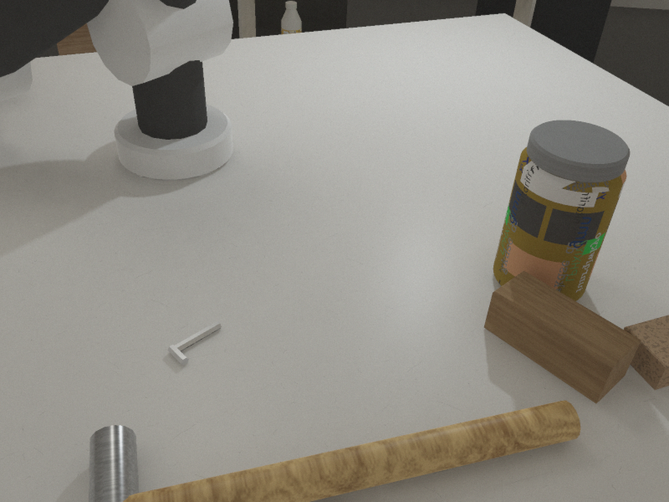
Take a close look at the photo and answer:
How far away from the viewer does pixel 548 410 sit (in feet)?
1.345

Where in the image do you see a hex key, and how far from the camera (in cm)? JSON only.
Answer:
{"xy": [191, 340], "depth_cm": 47.3}

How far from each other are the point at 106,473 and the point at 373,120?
20.79 inches

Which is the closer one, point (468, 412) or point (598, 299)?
point (468, 412)

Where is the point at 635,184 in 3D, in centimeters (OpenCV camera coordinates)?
(31.7, -7.0, 68.3)

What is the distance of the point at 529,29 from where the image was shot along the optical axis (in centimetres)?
105.7

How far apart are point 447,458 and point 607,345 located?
0.141 meters

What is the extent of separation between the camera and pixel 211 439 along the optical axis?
1.353 feet

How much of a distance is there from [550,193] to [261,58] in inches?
22.43

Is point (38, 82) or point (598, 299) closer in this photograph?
point (598, 299)

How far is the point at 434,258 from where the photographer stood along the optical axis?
0.569 metres

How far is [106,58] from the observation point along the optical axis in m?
0.606

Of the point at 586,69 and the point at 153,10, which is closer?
the point at 153,10

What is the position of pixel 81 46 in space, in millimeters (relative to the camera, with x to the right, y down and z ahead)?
(-609, -492, 1565)

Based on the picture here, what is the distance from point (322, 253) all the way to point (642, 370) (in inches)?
10.50

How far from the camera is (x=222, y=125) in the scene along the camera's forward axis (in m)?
0.676

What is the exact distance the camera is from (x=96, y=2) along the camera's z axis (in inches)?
22.02

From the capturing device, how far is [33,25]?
0.559 metres
